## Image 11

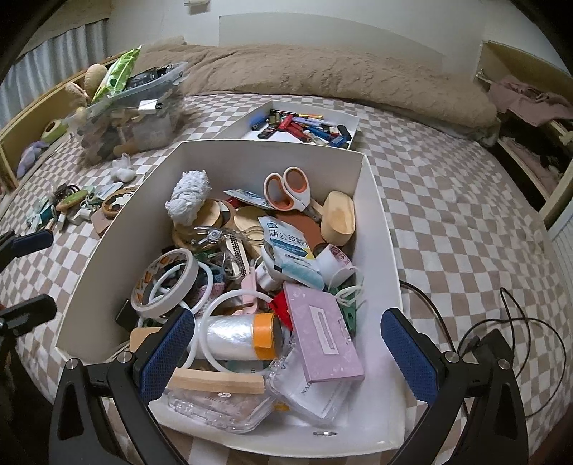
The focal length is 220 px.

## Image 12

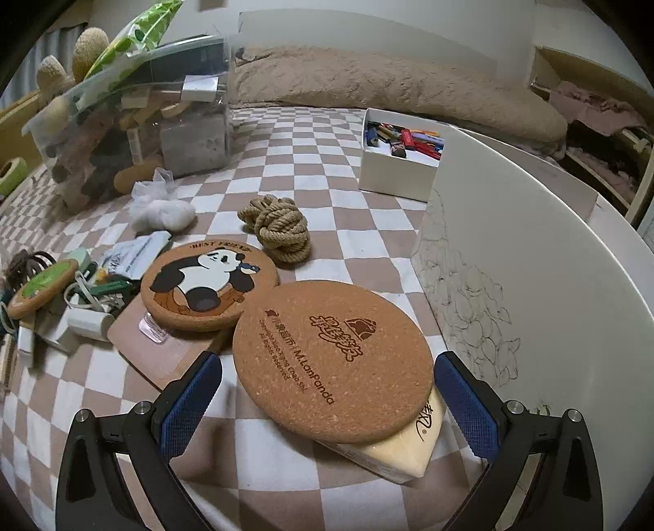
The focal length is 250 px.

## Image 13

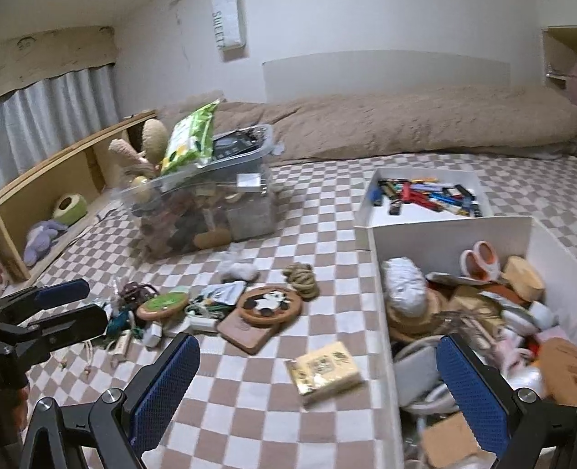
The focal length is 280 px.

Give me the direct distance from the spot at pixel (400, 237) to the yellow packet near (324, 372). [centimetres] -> about 20 centimetres
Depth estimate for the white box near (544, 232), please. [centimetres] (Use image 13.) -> about 27 centimetres
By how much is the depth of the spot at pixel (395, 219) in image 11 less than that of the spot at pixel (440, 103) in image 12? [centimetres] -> 23 centimetres
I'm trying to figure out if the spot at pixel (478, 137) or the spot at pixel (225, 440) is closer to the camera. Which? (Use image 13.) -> the spot at pixel (225, 440)
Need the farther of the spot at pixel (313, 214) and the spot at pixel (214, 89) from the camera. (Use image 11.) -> the spot at pixel (214, 89)
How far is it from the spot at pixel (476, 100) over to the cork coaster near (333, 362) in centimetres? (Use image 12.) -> about 90 centimetres
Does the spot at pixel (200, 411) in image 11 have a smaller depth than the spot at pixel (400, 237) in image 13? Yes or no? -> yes
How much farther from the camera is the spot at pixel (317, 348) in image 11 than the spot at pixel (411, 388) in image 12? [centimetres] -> 6 centimetres
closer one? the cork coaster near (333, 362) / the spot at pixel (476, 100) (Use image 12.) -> the cork coaster near (333, 362)
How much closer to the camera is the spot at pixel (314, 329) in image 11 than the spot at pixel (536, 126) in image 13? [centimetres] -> 48 centimetres
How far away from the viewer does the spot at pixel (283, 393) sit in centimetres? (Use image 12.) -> about 9 centimetres
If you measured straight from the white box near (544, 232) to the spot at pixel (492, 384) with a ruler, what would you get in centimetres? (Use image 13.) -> about 36 centimetres
